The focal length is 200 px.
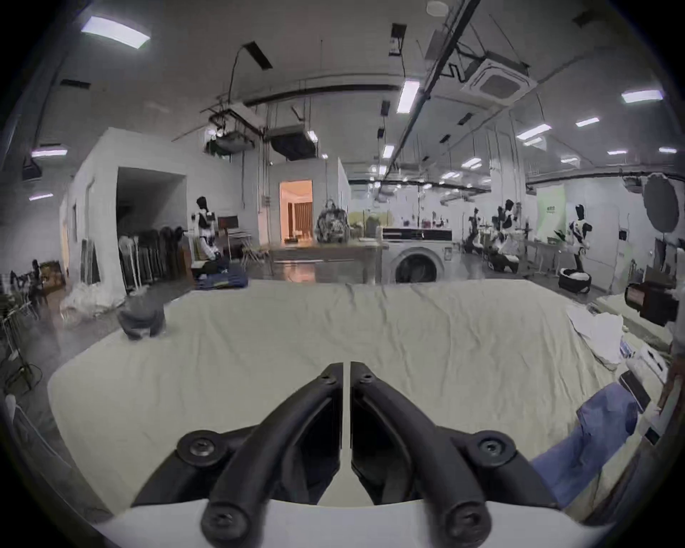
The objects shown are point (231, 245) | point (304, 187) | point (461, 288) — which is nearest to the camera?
point (461, 288)

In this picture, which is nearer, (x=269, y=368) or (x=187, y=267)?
(x=269, y=368)

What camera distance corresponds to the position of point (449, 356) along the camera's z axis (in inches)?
16.66

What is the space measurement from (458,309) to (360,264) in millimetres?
1013

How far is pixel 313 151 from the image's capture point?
545.7 centimetres

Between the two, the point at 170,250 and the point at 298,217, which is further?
the point at 298,217

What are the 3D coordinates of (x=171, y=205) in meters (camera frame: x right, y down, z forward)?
(-4.224, -1.699, 3.650)

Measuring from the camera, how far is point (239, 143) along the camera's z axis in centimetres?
442.0

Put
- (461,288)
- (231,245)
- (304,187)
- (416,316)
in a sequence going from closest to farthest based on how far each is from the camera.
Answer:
(416,316) < (461,288) < (231,245) < (304,187)

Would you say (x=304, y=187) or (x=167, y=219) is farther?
(x=304, y=187)

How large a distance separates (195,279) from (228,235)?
6.752ft

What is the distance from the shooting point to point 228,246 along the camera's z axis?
188.93 inches

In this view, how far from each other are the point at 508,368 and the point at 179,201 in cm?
572.8

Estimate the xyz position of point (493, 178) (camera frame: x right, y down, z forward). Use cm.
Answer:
(502.1, -318.0, 504.4)

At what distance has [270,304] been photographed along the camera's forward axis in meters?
0.75

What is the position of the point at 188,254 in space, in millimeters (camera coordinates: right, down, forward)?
(-3581, -468, 3857)

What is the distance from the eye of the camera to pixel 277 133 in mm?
4287

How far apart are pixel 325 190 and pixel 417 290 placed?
593.3 centimetres

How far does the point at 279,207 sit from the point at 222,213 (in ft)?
6.35

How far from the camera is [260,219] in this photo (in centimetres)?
577.7

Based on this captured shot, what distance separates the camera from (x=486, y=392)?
0.30 m

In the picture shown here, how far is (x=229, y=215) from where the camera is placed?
524.2 centimetres

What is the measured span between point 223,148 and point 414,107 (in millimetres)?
5185
